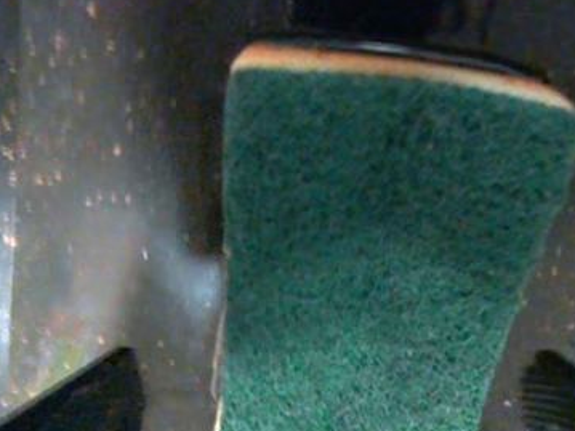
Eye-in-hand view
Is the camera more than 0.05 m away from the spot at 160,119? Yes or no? yes
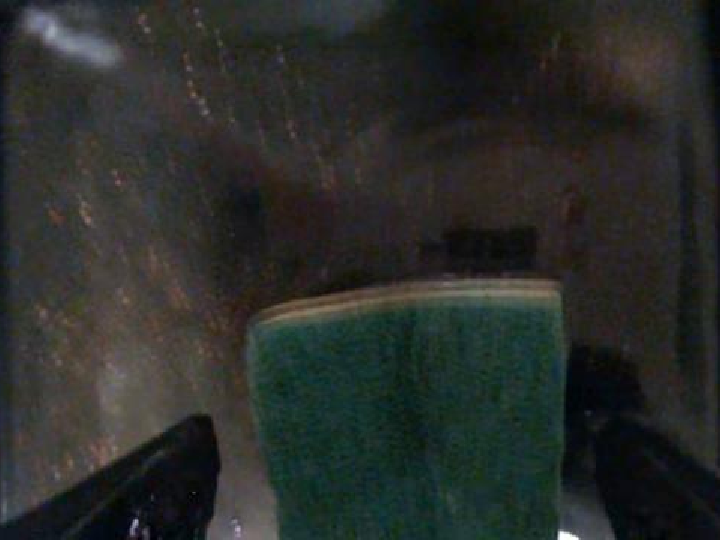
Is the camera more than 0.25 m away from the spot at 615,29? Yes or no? no
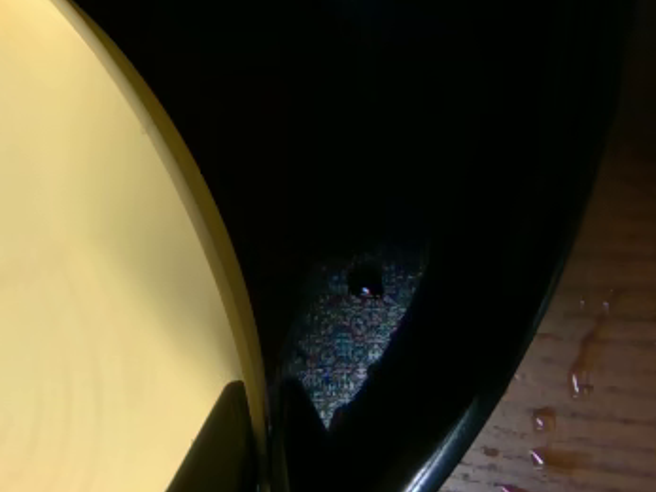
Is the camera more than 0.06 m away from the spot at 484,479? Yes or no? yes
